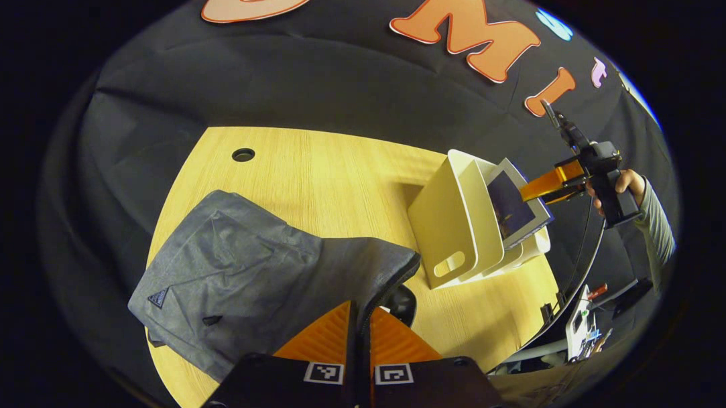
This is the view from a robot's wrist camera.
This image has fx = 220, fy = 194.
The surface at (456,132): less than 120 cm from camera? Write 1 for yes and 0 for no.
1
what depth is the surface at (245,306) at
22.9 cm
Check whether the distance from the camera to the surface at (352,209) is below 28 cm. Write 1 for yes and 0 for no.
0
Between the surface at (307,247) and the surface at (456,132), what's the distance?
65.3 cm
